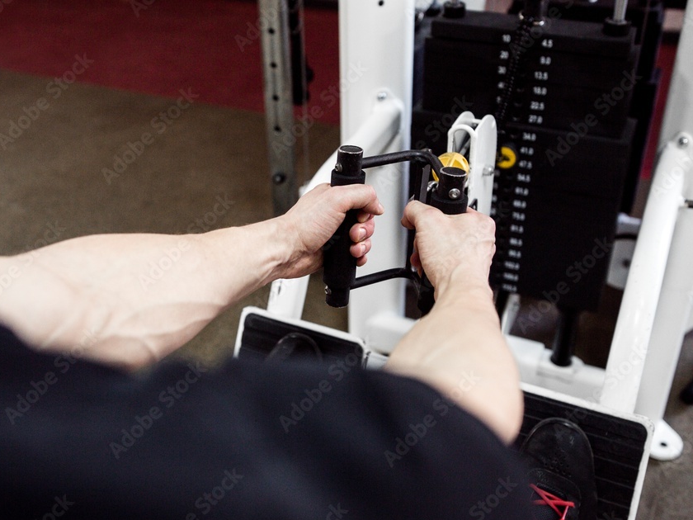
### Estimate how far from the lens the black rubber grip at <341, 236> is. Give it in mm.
around 934mm

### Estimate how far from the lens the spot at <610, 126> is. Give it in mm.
around 1103mm

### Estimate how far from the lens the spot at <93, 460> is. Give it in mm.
around 616mm

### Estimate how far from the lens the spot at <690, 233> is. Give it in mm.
around 1175mm

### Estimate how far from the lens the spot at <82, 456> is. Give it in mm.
around 616mm

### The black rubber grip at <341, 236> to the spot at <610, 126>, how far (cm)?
around 32.9cm

